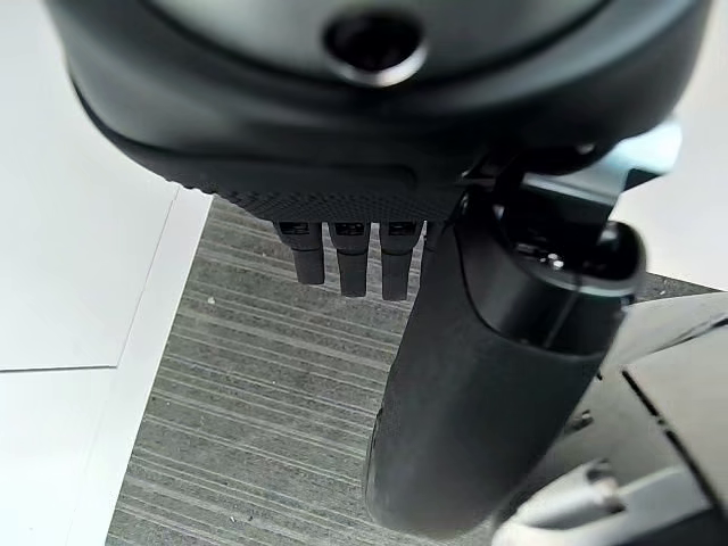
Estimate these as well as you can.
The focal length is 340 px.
Q1. For this image, determine the depth of the spot at (487, 366).
[A] 0.151 m
[B] 0.045 m
[C] 0.068 m
[D] 0.101 m
A1. C

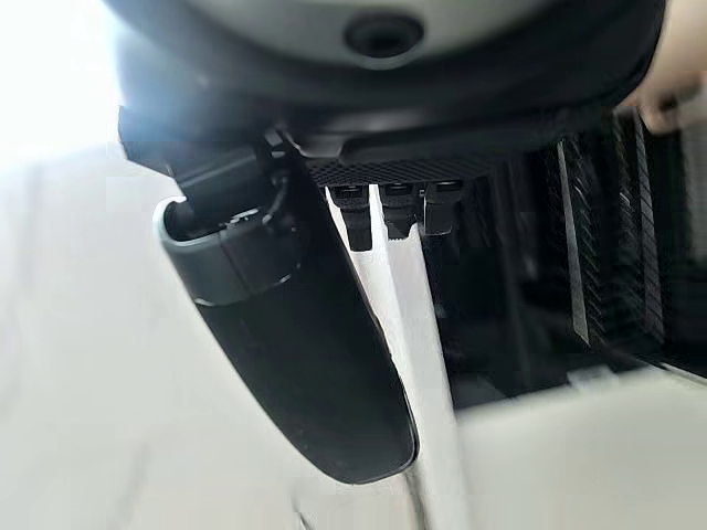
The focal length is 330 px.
Q2. For this image, determine the depth of the spot at (274, 325).
[A] 0.132 m
[B] 0.065 m
A2. B

